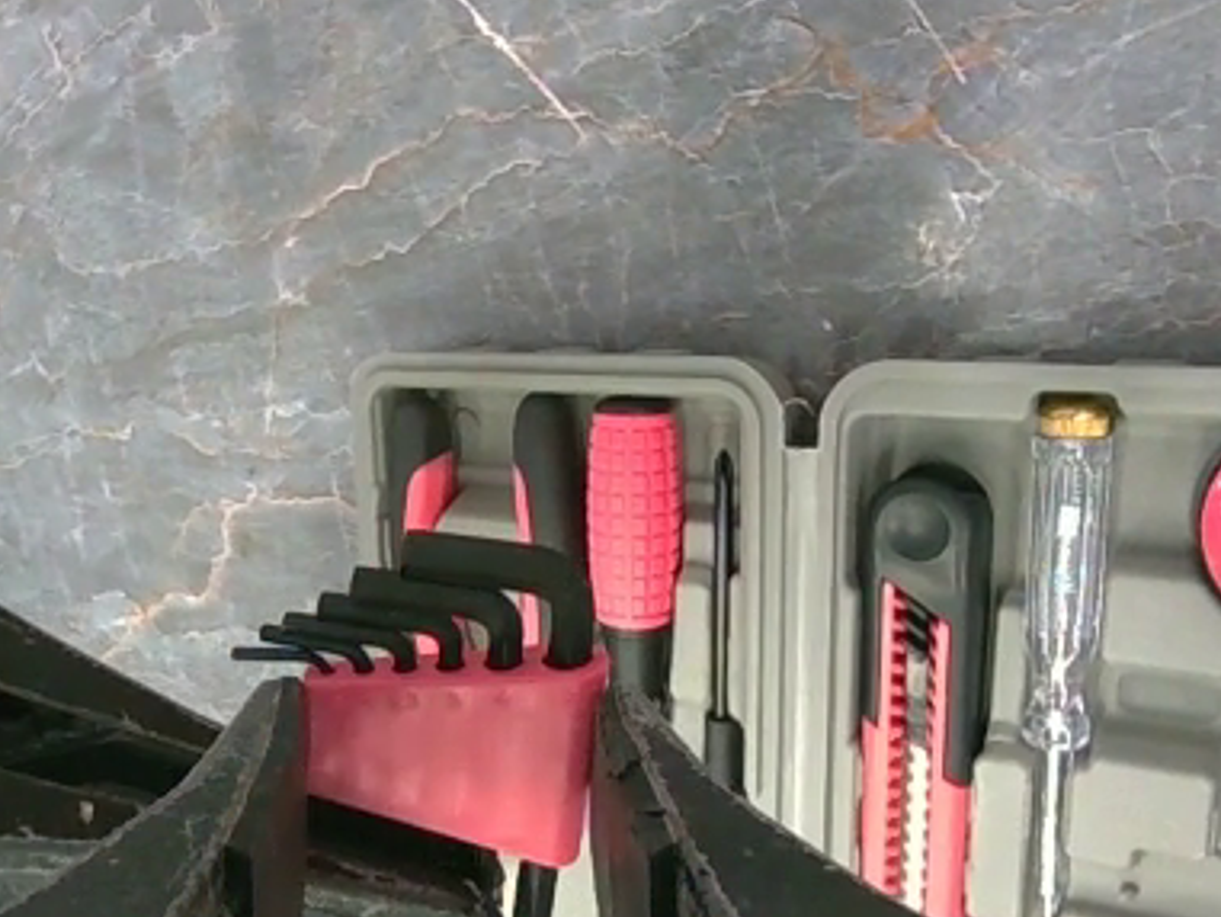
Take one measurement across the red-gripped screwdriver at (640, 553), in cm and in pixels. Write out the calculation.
Real size ≈ 2.1 cm
Edges: (591, 551), (680, 555)
Apparent size = sqrt((680 - 591)^2 + (555 - 551)^2) = 89 px
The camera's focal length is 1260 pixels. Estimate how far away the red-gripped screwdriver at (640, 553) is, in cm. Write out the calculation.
Depth = focal length * real size / apparent size = 1260 * 2.1 / 89 = 29.7 cm
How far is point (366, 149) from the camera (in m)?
0.346
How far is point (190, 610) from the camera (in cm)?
43.4
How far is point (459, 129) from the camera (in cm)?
32.8
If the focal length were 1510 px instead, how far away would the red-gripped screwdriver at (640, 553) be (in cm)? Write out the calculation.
Depth = focal length * real size / apparent size = 1510 * 2.1 / 89 = 35.6 cm
